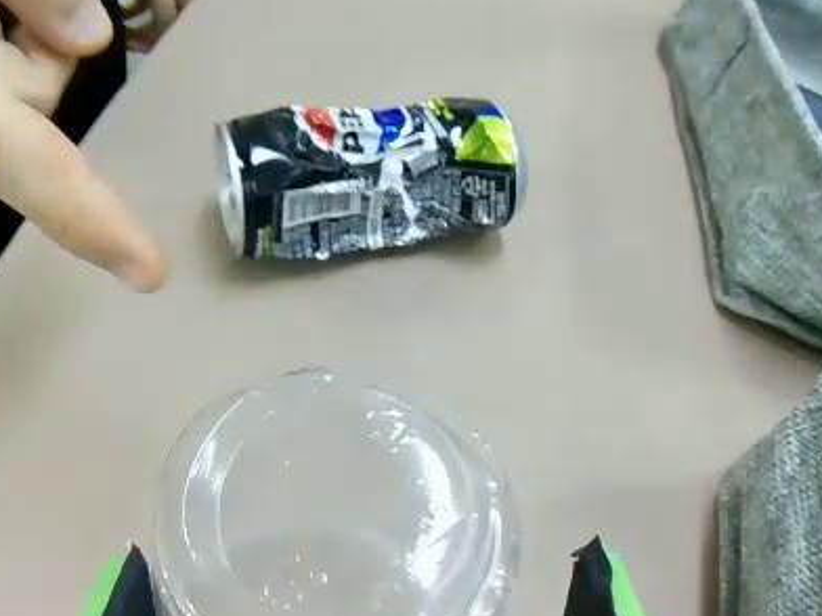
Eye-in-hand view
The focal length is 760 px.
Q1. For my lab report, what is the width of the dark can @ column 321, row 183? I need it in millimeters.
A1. 54 mm

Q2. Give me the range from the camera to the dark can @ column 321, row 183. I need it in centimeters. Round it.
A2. 26 cm

